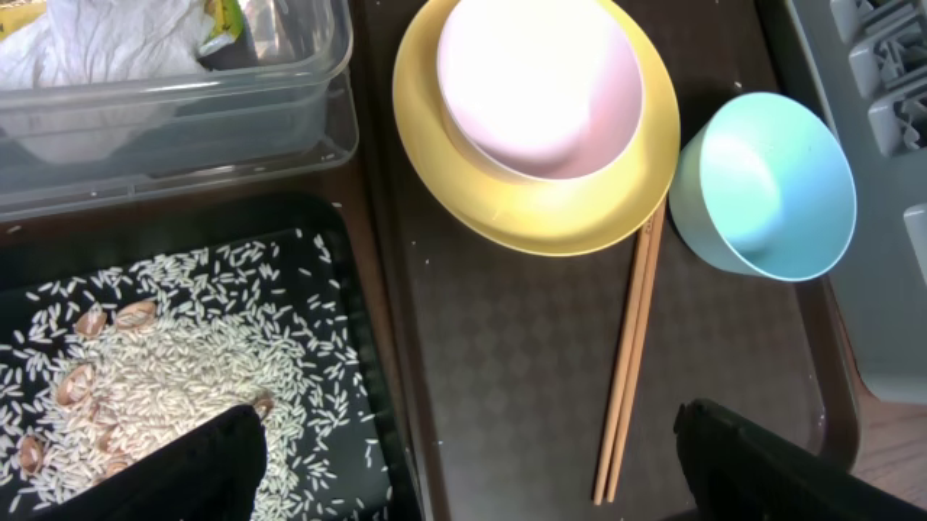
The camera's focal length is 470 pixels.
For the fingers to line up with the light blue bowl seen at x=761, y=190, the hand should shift 21.0 centimeters right.
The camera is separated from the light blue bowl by 33.3 centimeters.
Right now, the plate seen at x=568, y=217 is 22.0 centimeters from the gripper tips.
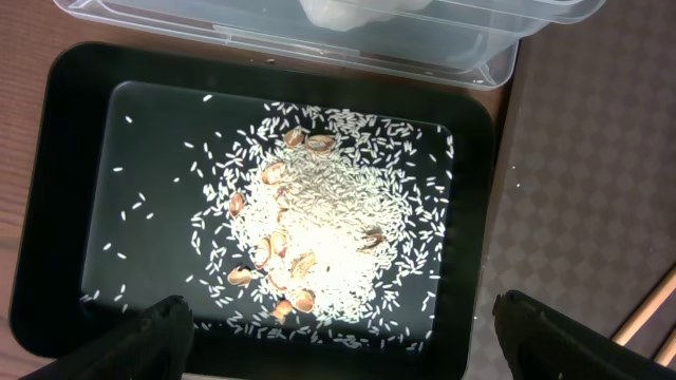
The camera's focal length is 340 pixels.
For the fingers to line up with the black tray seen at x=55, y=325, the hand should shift 18.0 centimeters left.
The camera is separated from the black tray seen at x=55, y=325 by 21.5 centimeters.
